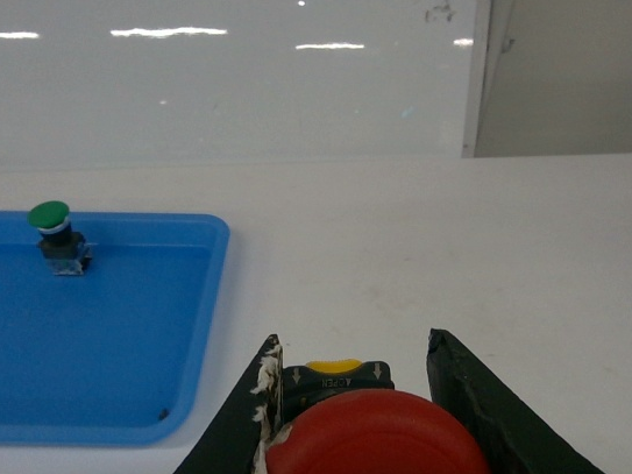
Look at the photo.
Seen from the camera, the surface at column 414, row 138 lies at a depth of 689 millimetres.
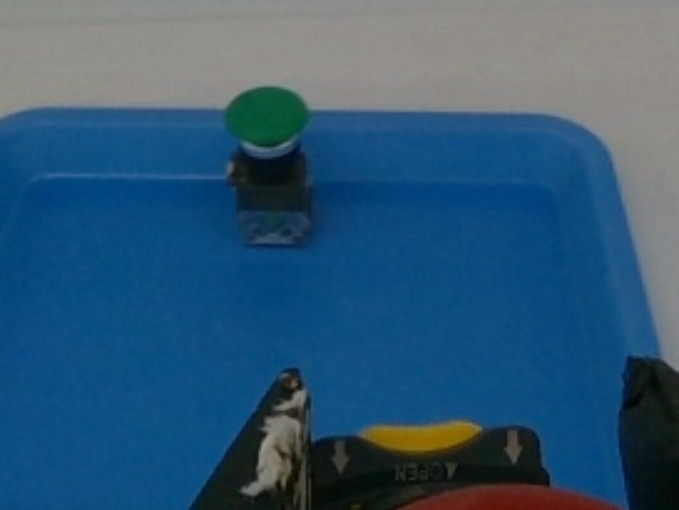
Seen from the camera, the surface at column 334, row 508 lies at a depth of 88 millimetres.
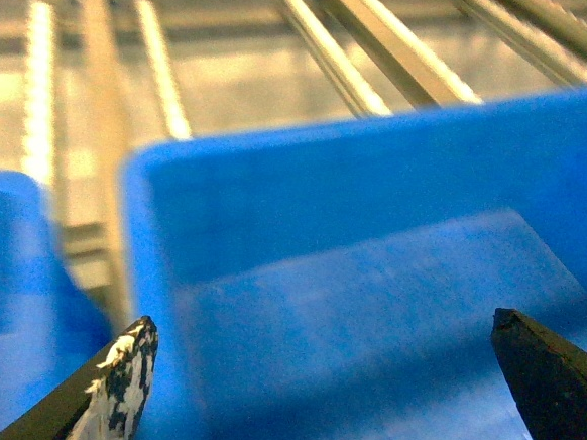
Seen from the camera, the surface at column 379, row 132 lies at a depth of 291 millimetres.
